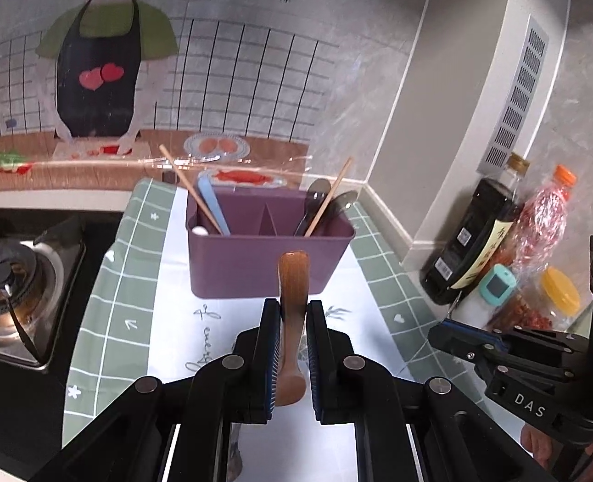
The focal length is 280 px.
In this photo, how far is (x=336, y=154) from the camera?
532mm

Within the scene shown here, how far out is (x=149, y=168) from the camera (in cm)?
44.2

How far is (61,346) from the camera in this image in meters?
0.208

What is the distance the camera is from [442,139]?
0.377 meters

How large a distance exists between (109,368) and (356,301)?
0.325 meters

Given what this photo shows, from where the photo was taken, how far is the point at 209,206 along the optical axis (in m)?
0.309

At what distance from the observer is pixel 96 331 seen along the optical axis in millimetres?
234

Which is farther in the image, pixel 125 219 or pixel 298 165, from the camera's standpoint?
pixel 298 165

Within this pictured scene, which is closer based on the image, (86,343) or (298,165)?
(86,343)

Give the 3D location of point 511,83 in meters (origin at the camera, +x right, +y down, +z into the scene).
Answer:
(0.328, -0.234, 0.283)

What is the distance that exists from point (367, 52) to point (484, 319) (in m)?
0.484

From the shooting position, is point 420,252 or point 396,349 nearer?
point 396,349

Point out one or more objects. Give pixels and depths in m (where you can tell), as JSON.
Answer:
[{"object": "gas stove", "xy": [1, 289]}, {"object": "purple divided utensil caddy", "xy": [263, 262], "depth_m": 0.315}, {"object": "brown wooden spoon", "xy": [293, 289], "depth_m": 0.108}]

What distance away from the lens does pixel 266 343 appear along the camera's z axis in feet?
0.276

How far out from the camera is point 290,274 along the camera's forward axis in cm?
10.5

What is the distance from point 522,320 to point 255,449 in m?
0.410

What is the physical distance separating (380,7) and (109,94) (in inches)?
19.07

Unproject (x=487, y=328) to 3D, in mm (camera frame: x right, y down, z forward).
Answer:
(339, 158, 401)
